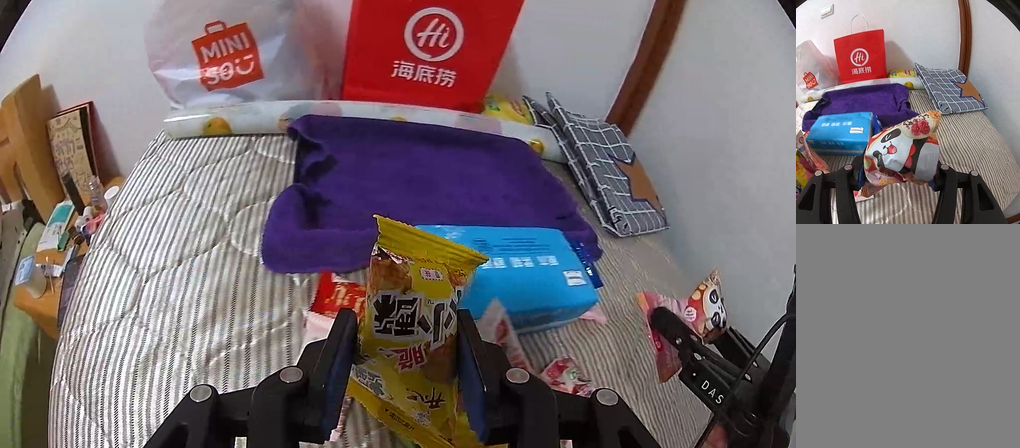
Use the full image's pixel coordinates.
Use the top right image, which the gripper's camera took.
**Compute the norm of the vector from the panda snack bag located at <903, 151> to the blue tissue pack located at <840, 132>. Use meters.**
My estimate is 0.160 m.

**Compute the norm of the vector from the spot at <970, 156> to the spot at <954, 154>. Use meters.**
My estimate is 0.043 m.

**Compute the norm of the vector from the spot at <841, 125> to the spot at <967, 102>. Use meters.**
My estimate is 0.396 m.

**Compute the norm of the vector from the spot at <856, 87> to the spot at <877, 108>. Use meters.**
My estimate is 0.156 m.

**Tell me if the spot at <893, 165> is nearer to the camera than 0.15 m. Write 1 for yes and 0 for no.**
1

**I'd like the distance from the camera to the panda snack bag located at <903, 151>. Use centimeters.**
Looks like 6.5 cm.

